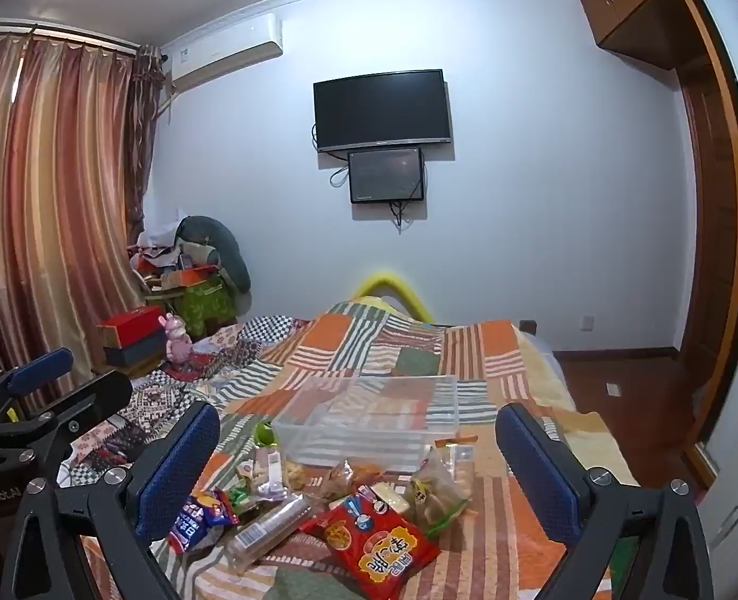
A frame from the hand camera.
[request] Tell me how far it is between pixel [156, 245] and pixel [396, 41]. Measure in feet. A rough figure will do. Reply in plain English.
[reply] It's about 6 feet.
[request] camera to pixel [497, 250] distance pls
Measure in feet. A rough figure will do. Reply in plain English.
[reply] About 6 feet from the camera.
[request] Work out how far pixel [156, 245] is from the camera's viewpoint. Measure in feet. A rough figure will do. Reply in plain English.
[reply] Maybe 6 feet.
